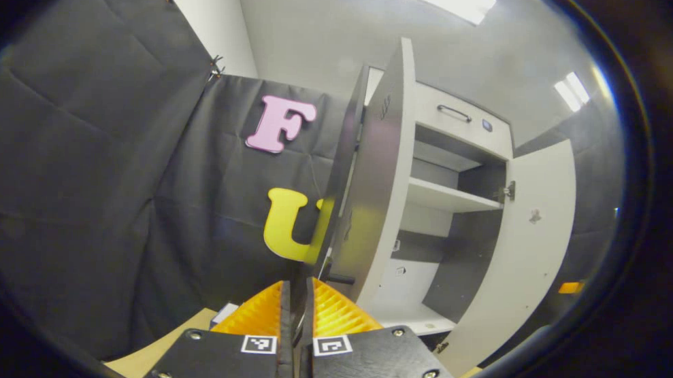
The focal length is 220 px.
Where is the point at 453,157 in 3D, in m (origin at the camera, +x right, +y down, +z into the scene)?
(0.421, -0.115, 0.685)

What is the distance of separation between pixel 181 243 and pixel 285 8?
2294 millimetres

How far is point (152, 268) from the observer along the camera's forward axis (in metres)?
0.596

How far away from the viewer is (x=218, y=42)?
4.153 feet

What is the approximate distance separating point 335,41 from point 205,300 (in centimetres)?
243.1

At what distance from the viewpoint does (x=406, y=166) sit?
0.216 m

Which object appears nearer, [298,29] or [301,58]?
[298,29]

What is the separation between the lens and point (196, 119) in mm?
764

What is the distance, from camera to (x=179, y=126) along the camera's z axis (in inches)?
29.00

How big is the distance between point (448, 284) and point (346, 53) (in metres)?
2.233

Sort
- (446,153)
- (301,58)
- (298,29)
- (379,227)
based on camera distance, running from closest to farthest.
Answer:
1. (379,227)
2. (446,153)
3. (298,29)
4. (301,58)

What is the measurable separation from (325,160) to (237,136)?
1.271 ft

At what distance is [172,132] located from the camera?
71.9 cm

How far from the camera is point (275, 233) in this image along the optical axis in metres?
0.794

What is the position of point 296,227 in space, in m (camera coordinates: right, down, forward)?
(-0.156, 0.176, 0.845)

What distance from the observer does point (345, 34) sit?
5.055 feet

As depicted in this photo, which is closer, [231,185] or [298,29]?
[231,185]

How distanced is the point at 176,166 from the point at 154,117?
0.333 metres

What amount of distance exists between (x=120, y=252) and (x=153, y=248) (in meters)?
0.193

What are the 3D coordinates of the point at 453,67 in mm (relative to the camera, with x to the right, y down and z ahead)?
(1180, -1223, 1521)

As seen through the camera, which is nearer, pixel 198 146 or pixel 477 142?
pixel 477 142

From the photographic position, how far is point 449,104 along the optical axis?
54.2cm

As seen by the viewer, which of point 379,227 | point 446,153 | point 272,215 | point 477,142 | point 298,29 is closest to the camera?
point 379,227
